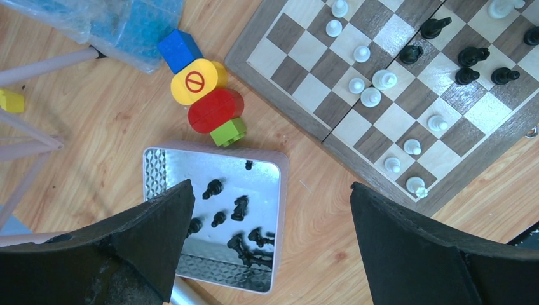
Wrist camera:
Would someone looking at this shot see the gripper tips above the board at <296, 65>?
No.
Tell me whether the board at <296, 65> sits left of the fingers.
no
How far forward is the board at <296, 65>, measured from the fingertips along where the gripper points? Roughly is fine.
About 7 inches.
